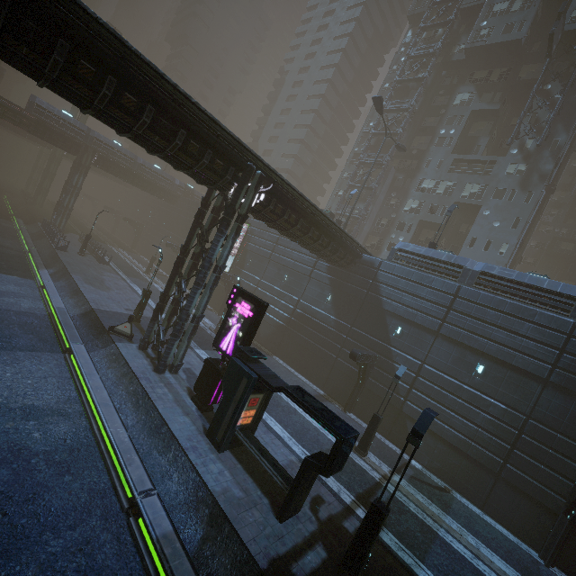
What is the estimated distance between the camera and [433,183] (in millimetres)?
37062

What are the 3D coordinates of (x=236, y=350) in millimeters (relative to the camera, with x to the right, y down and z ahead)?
(-2298, 2778, 12789)

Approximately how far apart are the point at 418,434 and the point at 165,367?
41.2ft

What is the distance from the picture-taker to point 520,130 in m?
32.4

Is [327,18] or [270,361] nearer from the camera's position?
[270,361]

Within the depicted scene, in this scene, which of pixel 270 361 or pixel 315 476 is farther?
pixel 270 361

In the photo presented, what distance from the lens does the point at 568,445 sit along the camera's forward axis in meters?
14.9

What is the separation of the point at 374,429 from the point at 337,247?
1251cm

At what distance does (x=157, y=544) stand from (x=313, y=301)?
20.7 m

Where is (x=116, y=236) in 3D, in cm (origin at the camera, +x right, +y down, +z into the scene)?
(-3563, -1075, 5984)

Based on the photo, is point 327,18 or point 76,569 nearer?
point 76,569

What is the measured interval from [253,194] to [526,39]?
131ft

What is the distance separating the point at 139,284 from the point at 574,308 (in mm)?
35433

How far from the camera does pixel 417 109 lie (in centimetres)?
3919

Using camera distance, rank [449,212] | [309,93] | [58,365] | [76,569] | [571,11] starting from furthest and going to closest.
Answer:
[309,93], [571,11], [449,212], [58,365], [76,569]

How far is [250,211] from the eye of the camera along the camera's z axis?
666 inches

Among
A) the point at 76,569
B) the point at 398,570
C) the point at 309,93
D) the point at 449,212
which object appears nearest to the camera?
the point at 76,569

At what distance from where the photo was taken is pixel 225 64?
69.1 metres

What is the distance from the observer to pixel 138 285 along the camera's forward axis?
30375mm

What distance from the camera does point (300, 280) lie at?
28.3 meters

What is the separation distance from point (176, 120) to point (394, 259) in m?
18.4

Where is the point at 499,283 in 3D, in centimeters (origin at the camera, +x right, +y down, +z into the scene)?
(1389, -27, 1895)

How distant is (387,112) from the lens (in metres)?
41.2
